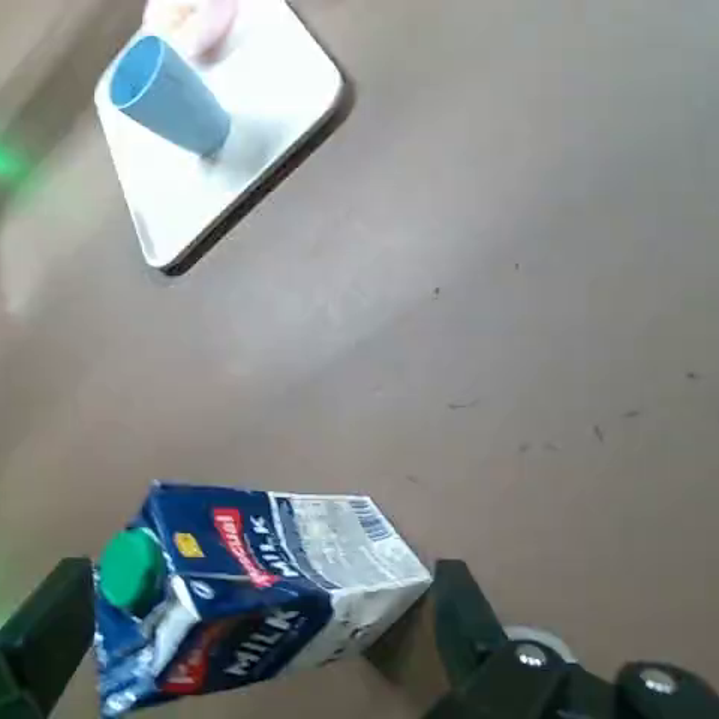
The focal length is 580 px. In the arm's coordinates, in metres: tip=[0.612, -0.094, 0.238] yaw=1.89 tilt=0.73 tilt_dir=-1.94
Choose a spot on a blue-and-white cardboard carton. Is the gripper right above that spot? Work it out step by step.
Blue-and-white cardboard carton: pixel (270, 575)
Where the gripper would land: (515, 557)
Error right in the image ≈ -0.067 m
Error up in the image ≈ -0.006 m
Image right, in the arm's axes = (cos(yaw), sin(yaw)) = (cos(1.89), sin(1.89)) = (-0.314, 0.949)
Image up, in the arm's axes = (-sin(yaw), cos(yaw)) = (-0.949, -0.314)
Move = error right × image right + error up × image up = -0.067 × (-0.314, 0.949) + (-0.006) × (-0.949, -0.314) = (0.027, -0.062) m
New position = tip + move = (0.612, -0.094) + (0.027, -0.062) = (0.639, -0.156) m
Distance to move = √(0.027² + (-0.062)²) = 0.068 m
Lined up (within 0.02 m)? 0.068 ≥ 0.02, so no
